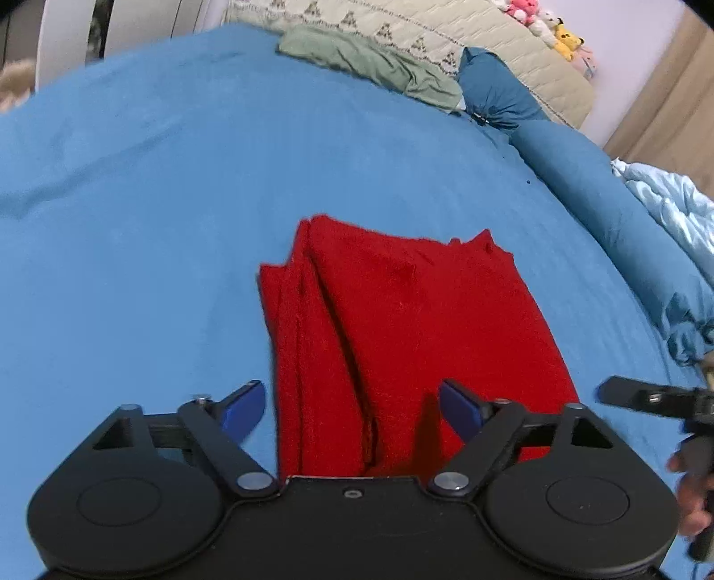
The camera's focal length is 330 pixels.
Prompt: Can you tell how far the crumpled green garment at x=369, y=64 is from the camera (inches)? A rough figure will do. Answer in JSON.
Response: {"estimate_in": 34}

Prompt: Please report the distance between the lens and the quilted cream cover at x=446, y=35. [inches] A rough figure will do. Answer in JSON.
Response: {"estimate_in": 41}

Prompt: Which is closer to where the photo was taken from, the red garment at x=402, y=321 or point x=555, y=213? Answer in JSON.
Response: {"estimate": "red garment at x=402, y=321"}

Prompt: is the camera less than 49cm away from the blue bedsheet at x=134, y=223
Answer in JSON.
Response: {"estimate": true}

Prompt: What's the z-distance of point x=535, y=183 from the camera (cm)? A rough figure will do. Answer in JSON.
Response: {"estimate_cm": 83}

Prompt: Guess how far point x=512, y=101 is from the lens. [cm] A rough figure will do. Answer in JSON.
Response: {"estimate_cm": 111}

